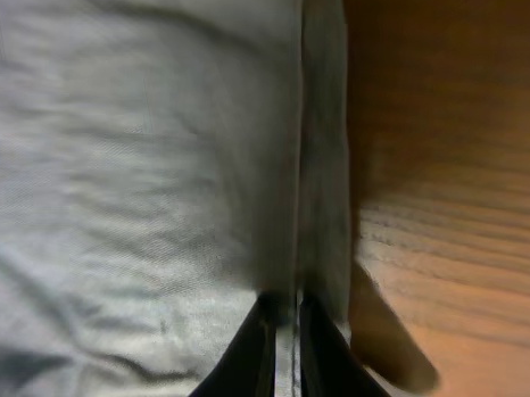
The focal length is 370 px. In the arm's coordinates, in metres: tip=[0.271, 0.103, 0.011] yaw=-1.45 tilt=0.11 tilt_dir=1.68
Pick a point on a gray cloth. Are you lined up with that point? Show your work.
Gray cloth: pixel (137, 187)
Going straight down, the gripper lands at: (292, 272)
Gap right in the picture: about -0.047 m
Gap up in the picture: about 0.026 m
Picture right, in the arm's axes = (cos(yaw), sin(yaw)) = (cos(-1.45), sin(-1.45)) = (0.121, -0.993)
Picture up, in the arm's axes = (-sin(yaw), cos(yaw)) = (0.993, 0.121)
Move = gap right * picture right + gap up * picture up = -0.047 * (0.121, -0.993) + 0.026 * (0.993, 0.121) = (0.020, 0.050) m
Goal = tip + move = (0.271, 0.103) + (0.020, 0.050) = (0.291, 0.153) m
Distance to move = sqrt(0.020^2 + 0.050^2) = 0.054 m
Lined up (within 0.02 m)? 0.054 >= 0.02, so no
